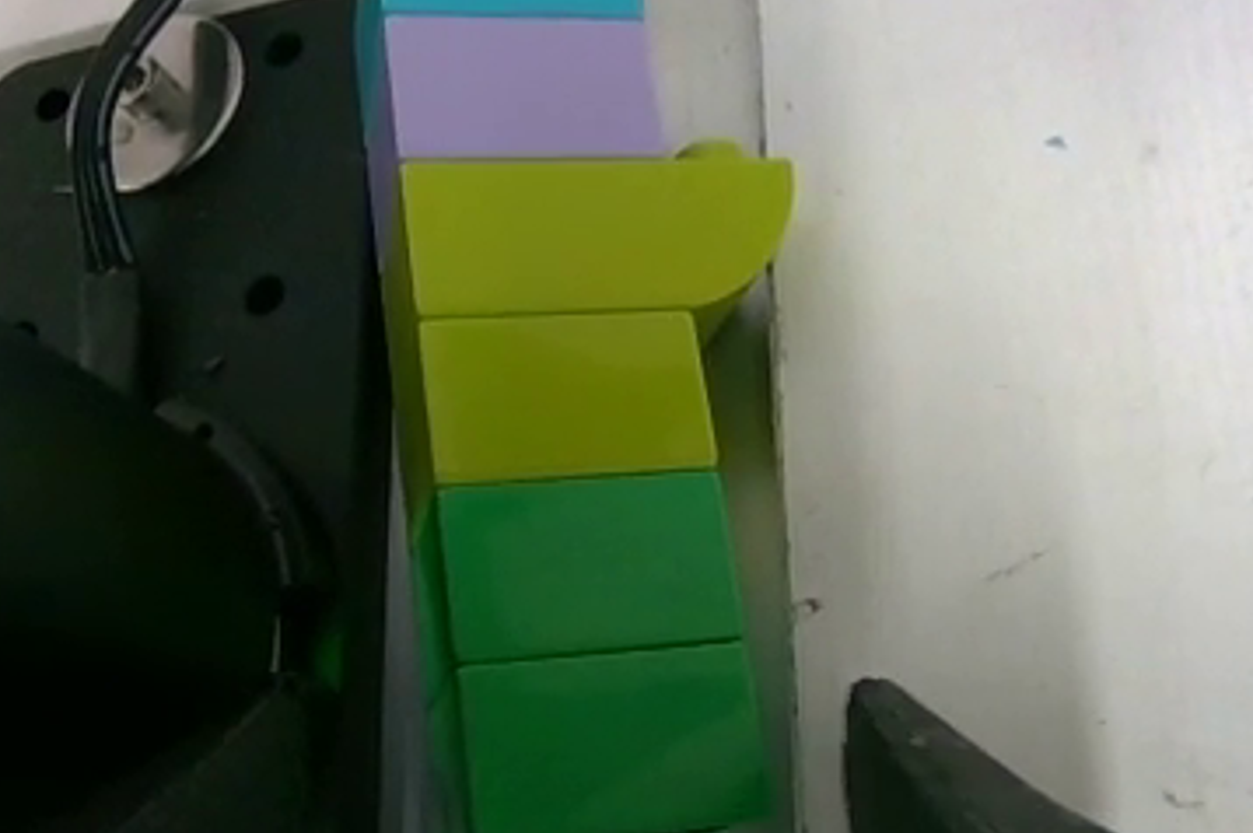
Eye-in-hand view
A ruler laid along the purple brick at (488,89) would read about 1.2in.
